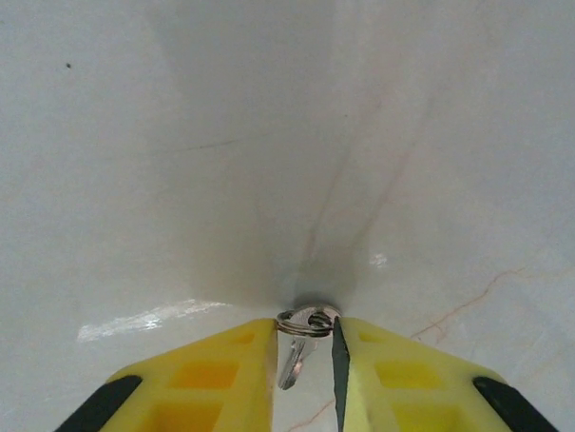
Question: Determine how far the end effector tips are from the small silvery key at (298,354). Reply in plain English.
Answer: About 0.6 in.

